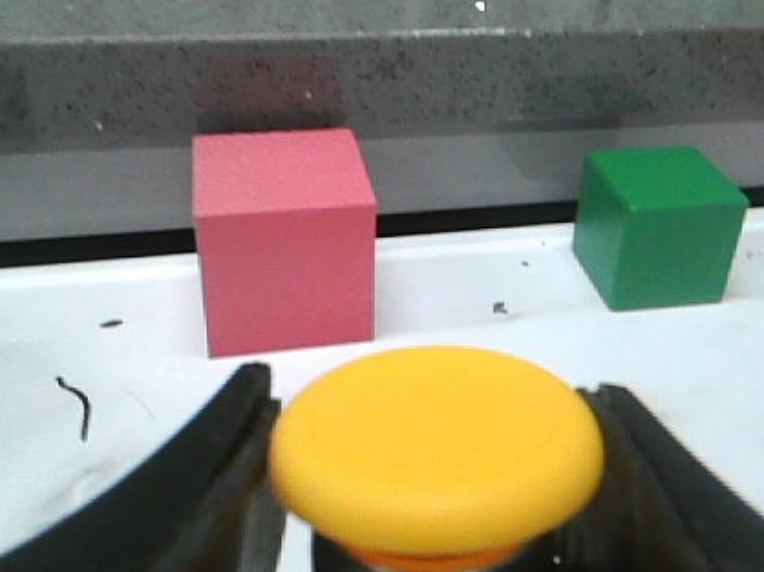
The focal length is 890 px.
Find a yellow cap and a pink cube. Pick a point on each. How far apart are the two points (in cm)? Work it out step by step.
Yellow cap: pixel (430, 450), depth ~ 9.7 cm
Pink cube: pixel (284, 201), depth ~ 29.4 cm
Difference in the image plane ~ 6.1 cm
Depth difference = 29.4 - 9.7 = 19.7 cm
Total distance = sqrt(difference in the image plane**2 + depth difference**2) = sqrt(6.1**2 + 19.7**2) = 20.6 cm
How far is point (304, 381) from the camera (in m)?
0.308
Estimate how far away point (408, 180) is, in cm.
38.2
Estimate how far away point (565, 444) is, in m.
0.099
